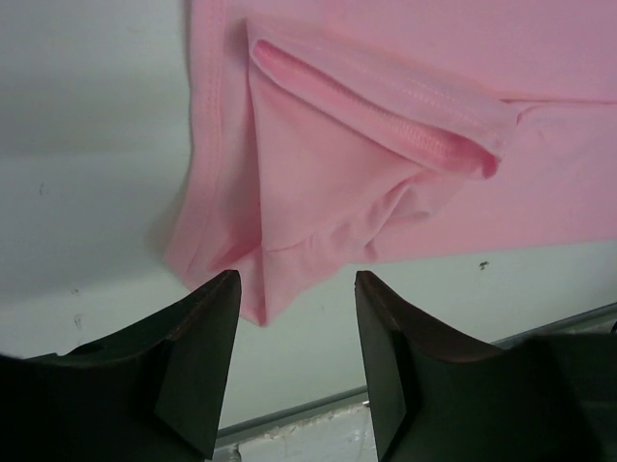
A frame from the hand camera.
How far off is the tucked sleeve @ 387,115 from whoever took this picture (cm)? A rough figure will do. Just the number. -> 19
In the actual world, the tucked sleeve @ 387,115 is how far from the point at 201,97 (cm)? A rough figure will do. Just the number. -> 9
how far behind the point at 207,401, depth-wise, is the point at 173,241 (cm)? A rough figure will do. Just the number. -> 11
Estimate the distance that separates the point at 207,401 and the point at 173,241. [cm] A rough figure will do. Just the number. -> 12
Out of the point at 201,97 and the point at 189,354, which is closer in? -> point at 189,354
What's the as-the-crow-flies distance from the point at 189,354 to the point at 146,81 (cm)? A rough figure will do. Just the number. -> 13
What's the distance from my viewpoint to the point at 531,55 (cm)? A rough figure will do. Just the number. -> 21
